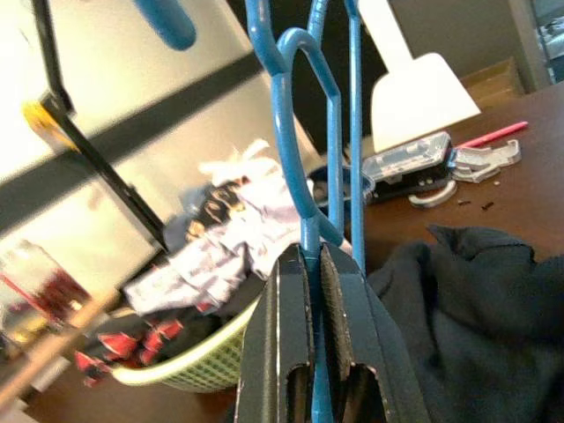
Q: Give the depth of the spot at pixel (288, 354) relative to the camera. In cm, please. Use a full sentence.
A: The spot at pixel (288, 354) is at a depth of 6.7 centimetres.
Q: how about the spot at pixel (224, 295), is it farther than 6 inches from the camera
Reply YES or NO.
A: YES
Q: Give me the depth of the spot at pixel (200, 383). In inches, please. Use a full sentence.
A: Seen from the camera, the spot at pixel (200, 383) lies at a depth of 14.2 inches.
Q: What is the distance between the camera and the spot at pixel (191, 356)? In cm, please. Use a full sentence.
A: In this image, the depth of the spot at pixel (191, 356) is roughly 32.7 centimetres.
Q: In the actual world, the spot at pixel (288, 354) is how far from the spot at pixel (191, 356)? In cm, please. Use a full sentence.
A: The spot at pixel (288, 354) and the spot at pixel (191, 356) are 29.4 centimetres apart.
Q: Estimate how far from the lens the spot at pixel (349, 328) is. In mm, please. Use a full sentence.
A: The z-distance from the camera to the spot at pixel (349, 328) is 71 millimetres.
